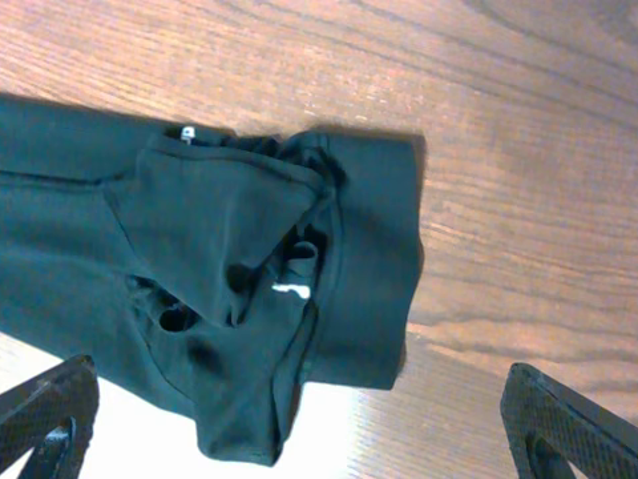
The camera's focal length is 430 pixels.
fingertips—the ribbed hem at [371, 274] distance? 22.8 cm.
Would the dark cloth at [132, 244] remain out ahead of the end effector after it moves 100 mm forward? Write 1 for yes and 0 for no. 1
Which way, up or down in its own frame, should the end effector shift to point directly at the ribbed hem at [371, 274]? Down.
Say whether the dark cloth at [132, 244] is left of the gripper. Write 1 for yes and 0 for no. 1
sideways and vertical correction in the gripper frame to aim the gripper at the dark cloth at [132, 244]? 12.8 cm left, then 6.7 cm down.
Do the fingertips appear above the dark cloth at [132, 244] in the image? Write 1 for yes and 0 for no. 0.
